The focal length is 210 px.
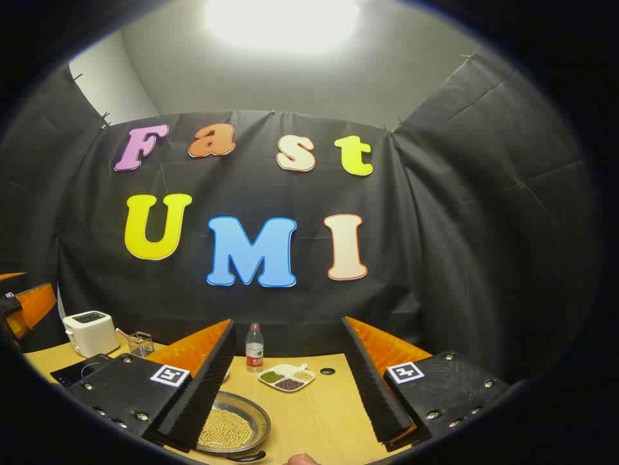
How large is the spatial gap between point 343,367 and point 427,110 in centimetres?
136.0

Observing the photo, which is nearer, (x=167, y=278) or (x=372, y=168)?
(x=167, y=278)

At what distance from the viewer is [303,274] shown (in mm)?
784

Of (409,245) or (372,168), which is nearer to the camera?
(409,245)

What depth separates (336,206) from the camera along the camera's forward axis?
88.6 cm

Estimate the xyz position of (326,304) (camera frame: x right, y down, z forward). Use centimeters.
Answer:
(7.3, 31.8, 76.8)

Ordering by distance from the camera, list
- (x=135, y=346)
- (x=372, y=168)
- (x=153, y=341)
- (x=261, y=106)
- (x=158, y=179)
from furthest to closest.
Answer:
(x=261, y=106)
(x=372, y=168)
(x=158, y=179)
(x=153, y=341)
(x=135, y=346)

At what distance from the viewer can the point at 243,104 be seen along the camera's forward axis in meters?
1.975

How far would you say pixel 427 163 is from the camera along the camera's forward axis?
788mm

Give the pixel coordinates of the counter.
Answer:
(322, 420)

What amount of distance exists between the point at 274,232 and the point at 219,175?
37.5 cm

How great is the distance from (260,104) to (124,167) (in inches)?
76.27

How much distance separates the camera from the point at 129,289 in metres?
0.592

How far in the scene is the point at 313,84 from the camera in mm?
1742

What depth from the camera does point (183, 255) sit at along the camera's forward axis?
696 mm

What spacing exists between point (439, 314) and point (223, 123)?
1.400 m

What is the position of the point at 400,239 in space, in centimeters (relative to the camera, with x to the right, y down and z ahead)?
(39.8, 3.4, 84.7)

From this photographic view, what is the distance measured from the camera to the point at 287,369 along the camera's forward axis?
571 mm
